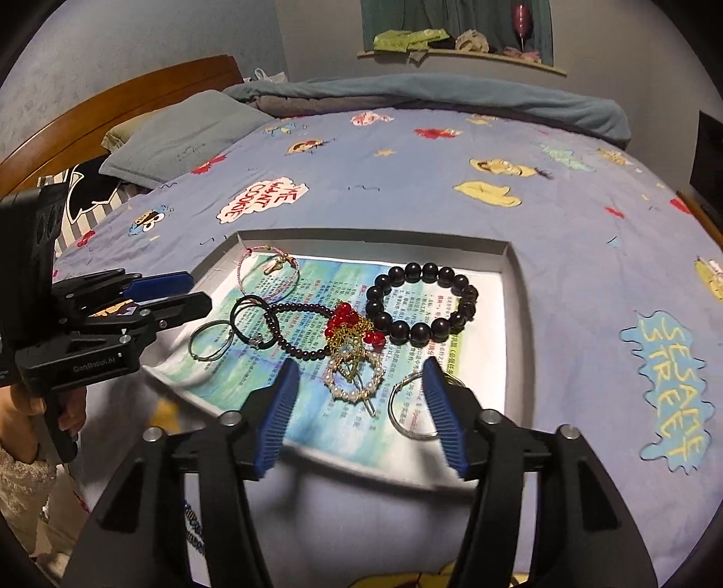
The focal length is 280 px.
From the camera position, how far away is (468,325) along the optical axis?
0.629 feet

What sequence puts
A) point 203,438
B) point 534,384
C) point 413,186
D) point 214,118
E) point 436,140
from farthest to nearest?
point 214,118 > point 436,140 > point 413,186 > point 534,384 > point 203,438

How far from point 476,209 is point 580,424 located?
0.270 metres

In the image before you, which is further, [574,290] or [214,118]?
[214,118]

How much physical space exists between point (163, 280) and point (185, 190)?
0.517m

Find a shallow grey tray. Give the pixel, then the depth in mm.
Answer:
[361,238], 254 mm

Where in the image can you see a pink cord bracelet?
(275,267)

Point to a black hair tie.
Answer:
[246, 300]

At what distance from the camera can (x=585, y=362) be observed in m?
0.146

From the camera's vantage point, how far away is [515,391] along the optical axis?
0.138 metres

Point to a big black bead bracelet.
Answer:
(422, 303)

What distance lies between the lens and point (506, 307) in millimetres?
193

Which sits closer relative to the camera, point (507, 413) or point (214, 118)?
point (507, 413)

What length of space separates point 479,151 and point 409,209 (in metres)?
0.315

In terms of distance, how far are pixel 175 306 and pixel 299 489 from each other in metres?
0.132

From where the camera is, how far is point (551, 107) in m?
0.654

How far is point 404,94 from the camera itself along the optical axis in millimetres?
862

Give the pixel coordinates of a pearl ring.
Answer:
[334,385]

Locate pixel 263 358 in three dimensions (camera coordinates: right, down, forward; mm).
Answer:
(-73, 47, 202)

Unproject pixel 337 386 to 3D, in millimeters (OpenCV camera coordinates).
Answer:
(-13, 58, 175)

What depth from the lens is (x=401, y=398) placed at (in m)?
0.162

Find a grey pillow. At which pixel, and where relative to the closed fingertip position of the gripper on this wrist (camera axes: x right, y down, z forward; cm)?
[180, 135], offset (-63.6, -61.3, 59.2)

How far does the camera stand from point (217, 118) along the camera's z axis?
85.6 centimetres
